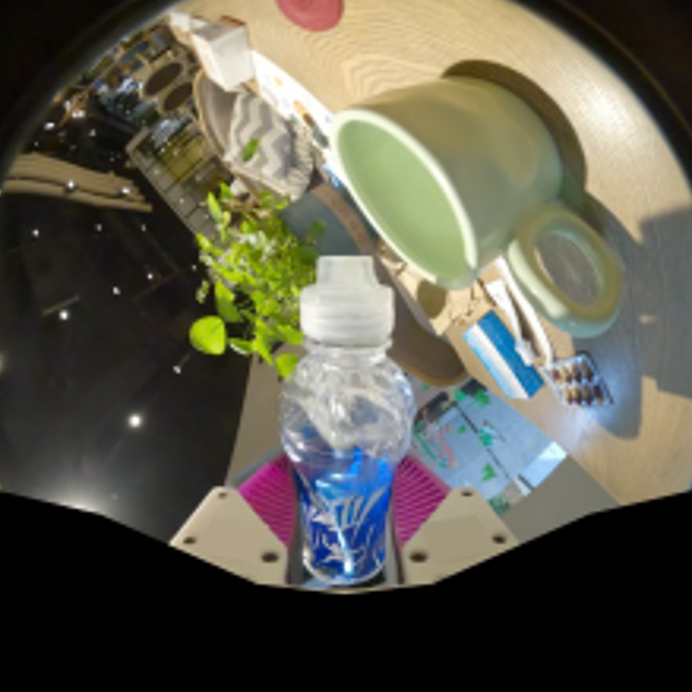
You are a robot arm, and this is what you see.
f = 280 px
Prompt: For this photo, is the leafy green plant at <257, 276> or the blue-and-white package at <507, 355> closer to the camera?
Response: the blue-and-white package

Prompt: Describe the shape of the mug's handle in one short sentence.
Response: The handle is a rounded loop.

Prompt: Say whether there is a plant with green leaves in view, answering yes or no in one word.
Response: Yes

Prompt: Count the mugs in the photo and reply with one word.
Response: One

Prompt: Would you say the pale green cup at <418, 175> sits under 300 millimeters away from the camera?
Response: yes

